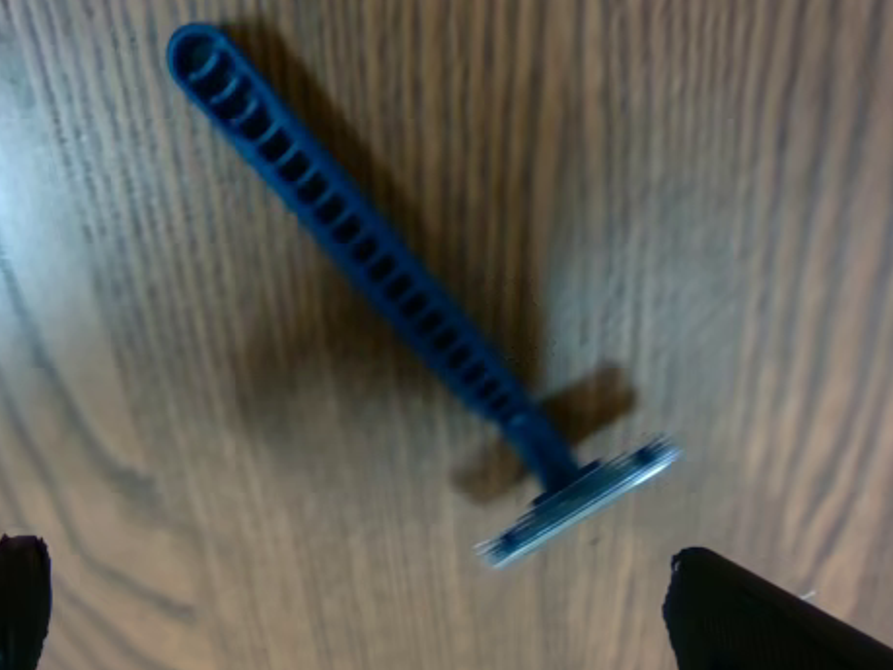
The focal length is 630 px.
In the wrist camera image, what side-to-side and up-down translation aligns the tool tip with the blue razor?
21mm to the left, then 65mm up
